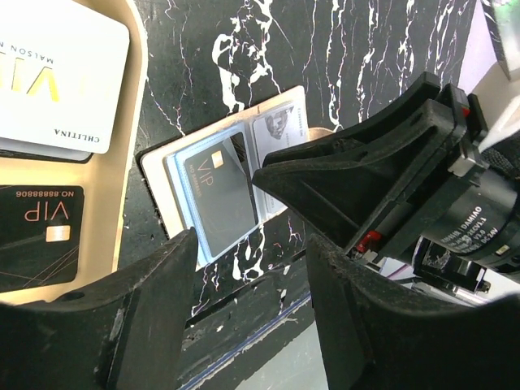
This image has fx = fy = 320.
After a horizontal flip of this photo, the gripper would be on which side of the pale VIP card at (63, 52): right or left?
Left
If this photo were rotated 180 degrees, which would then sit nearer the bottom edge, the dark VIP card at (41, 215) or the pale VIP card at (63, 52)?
The pale VIP card
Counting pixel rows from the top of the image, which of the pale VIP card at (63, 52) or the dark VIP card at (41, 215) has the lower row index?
The pale VIP card
